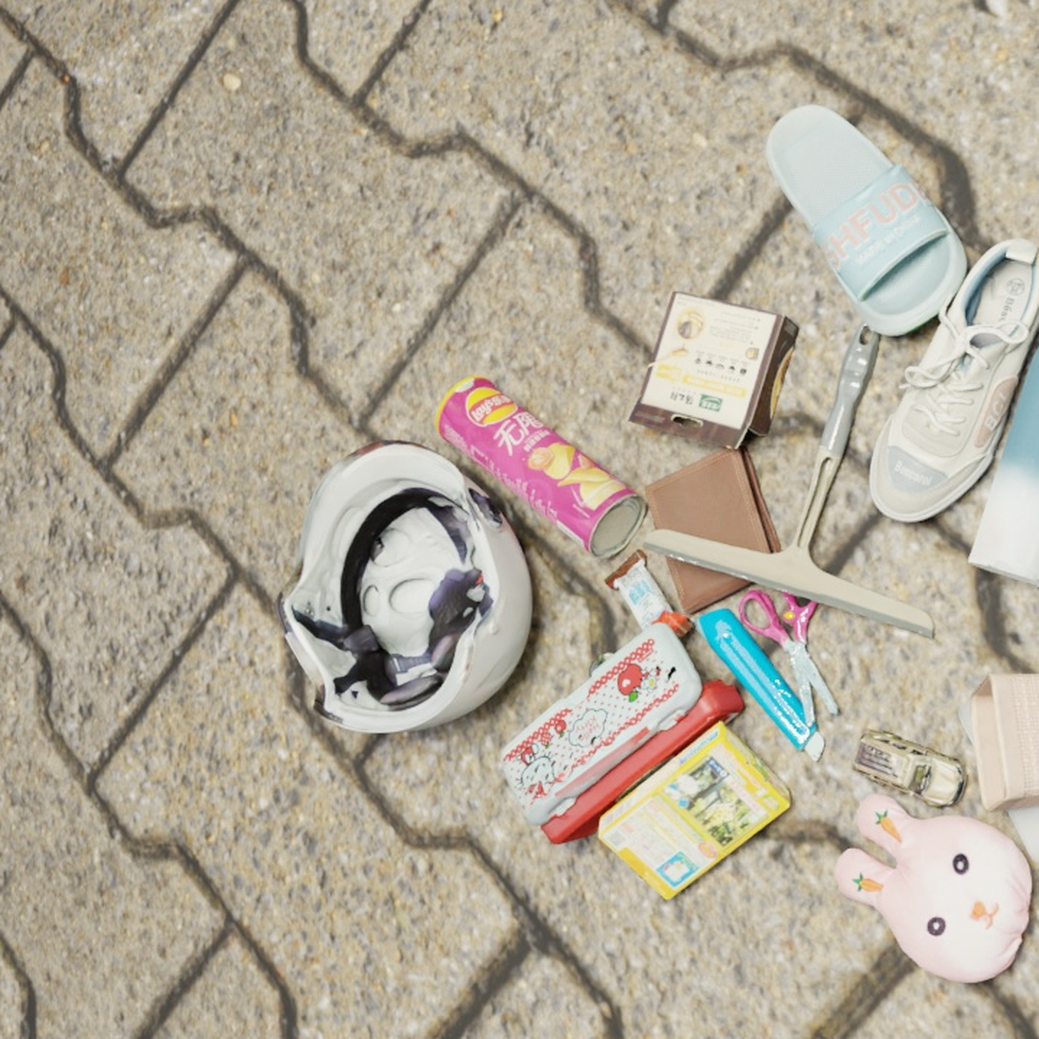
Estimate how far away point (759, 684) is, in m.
1.106
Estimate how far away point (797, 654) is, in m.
1.098
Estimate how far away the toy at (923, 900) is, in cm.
101.8
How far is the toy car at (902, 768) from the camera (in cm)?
104.6
